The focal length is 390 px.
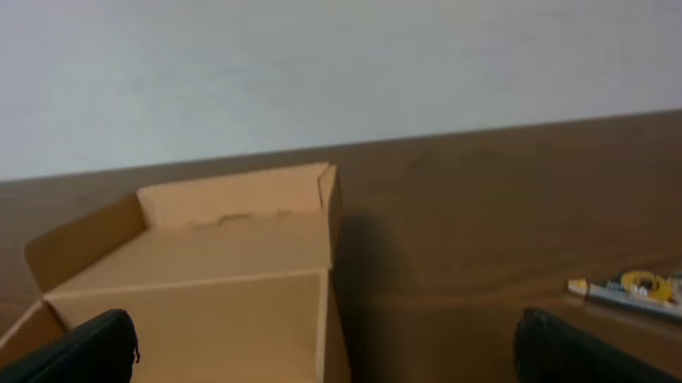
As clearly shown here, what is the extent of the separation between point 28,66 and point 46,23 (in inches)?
3.60

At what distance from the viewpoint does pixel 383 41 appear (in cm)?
55.0

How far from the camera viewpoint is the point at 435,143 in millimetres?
582

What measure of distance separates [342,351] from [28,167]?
2.604 feet

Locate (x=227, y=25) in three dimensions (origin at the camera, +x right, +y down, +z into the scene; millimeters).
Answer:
(-165, -241, 561)

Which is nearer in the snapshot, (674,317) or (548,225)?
(674,317)

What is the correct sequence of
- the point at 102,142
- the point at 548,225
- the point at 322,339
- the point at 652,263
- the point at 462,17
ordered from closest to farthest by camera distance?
the point at 322,339
the point at 652,263
the point at 548,225
the point at 462,17
the point at 102,142

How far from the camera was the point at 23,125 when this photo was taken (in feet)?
2.232

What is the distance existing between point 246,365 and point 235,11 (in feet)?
1.574

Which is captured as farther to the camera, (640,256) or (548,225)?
(548,225)

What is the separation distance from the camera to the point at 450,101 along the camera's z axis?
58.2 cm

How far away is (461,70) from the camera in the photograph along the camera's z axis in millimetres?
559

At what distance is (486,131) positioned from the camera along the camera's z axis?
1.943 ft

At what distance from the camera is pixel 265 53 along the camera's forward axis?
0.575 metres

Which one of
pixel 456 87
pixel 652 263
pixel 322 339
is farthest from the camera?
pixel 456 87

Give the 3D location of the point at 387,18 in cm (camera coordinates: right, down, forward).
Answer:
(6.2, -23.5, 53.6)

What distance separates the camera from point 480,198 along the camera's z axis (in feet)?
1.449

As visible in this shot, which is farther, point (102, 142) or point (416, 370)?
point (102, 142)

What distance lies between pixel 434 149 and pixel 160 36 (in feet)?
1.450

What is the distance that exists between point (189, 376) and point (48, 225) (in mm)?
422

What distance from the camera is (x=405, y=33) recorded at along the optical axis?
542mm

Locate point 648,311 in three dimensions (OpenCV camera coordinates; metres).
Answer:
(0.215, 0.084, 0.280)

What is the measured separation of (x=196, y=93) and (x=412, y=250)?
0.439 metres
